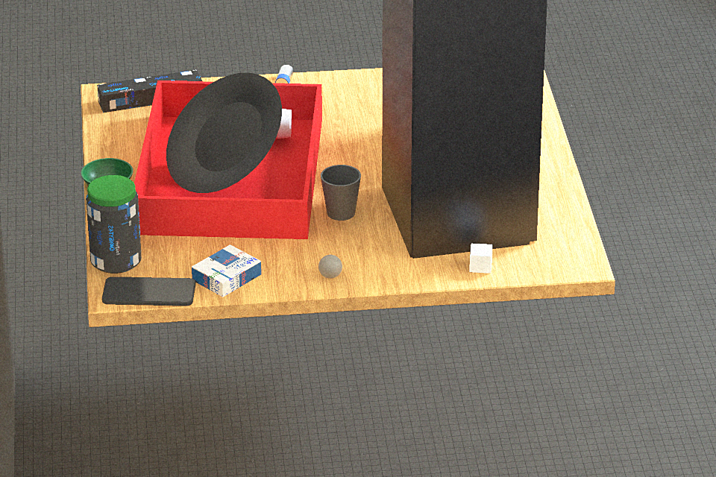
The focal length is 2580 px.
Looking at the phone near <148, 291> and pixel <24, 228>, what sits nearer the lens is the phone near <148, 291>.
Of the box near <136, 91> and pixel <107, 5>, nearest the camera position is the box near <136, 91>.
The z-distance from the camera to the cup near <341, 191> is 4.40 m.
